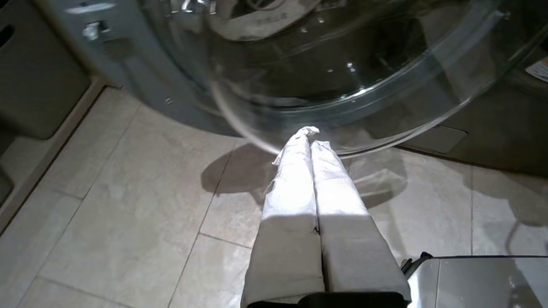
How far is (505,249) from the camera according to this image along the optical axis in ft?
2.334

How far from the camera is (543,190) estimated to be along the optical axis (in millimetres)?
774

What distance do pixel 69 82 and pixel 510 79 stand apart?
3.802 feet

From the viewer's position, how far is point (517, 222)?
0.738m

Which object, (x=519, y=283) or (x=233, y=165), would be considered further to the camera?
(x=233, y=165)

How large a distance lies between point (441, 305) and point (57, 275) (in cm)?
89.3

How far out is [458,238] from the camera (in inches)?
28.69

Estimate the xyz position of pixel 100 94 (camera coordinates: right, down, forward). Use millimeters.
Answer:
(-602, -208, 1051)

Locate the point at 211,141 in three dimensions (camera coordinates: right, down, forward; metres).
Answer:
(-0.190, -0.037, 0.929)

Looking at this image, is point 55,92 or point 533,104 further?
point 55,92

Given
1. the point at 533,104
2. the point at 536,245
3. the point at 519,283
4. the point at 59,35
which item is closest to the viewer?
the point at 519,283

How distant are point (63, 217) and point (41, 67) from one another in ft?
1.405

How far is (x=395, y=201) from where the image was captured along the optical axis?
0.787 meters

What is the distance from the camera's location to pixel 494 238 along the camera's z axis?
28.51 inches

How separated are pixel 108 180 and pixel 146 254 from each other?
0.266 metres

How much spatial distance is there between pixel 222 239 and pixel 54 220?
0.497m

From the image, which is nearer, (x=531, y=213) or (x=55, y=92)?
(x=531, y=213)

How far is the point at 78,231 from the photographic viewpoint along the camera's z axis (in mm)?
835

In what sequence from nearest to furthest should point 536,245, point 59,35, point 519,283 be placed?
point 519,283 < point 536,245 < point 59,35

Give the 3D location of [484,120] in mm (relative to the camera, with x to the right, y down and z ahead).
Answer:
(484, -78, 667)

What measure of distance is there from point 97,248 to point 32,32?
23.73 inches

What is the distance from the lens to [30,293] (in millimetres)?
753

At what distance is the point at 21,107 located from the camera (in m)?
0.834
